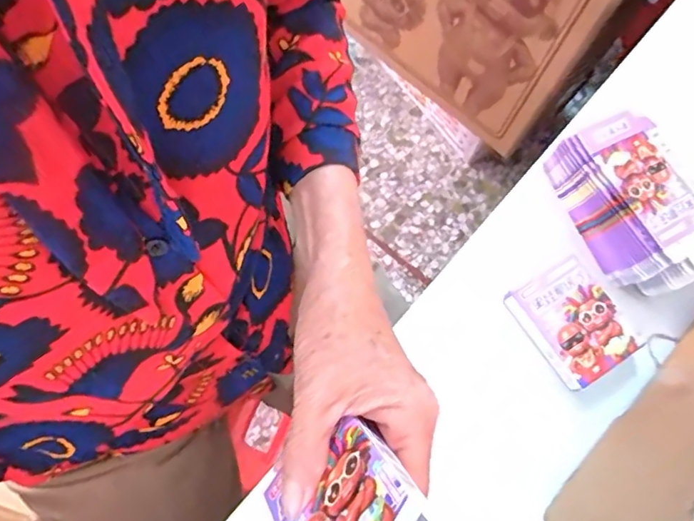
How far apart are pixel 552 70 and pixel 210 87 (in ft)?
2.348

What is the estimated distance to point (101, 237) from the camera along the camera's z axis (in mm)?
236

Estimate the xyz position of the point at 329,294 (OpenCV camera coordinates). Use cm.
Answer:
(-0.9, 1.7, 26.1)

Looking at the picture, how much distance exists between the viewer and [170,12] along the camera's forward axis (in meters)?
0.213

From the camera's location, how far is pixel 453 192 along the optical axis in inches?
46.95

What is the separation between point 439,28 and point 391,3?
4.19 inches

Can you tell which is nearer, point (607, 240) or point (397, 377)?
point (397, 377)

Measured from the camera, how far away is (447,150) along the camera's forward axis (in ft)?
4.014

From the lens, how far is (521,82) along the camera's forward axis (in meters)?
0.875

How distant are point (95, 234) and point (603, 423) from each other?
1.295 ft

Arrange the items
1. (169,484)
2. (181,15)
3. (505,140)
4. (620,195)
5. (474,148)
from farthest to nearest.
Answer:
(474,148) > (505,140) > (169,484) > (620,195) > (181,15)

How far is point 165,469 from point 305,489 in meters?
0.295

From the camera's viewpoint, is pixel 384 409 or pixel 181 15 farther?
pixel 384 409

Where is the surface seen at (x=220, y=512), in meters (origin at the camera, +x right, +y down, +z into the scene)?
(-0.125, 0.249, 0.519)

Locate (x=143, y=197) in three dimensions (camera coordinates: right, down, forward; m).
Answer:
(-0.099, -0.031, 0.252)

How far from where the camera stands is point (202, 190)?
0.268m

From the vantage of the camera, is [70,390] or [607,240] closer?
[70,390]

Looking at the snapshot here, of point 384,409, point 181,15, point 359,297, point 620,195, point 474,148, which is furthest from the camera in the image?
point 474,148

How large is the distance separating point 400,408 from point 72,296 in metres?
0.158

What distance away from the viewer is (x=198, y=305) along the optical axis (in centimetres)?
30.4

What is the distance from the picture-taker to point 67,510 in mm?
445

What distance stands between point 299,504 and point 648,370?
1.076 feet

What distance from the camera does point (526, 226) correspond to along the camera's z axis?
512 millimetres
